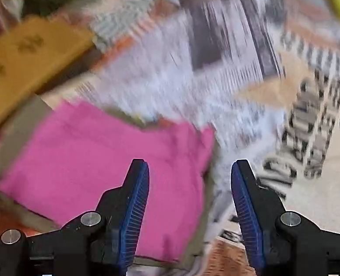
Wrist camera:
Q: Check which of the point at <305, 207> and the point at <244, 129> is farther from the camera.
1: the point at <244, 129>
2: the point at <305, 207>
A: 1
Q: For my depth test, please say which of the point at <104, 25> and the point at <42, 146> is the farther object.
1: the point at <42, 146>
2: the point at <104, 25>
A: 2
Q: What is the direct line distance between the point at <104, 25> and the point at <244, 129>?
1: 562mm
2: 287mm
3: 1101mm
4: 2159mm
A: 1
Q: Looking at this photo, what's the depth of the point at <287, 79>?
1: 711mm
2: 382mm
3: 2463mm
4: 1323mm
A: 2
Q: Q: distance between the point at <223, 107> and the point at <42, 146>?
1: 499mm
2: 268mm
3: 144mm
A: 2
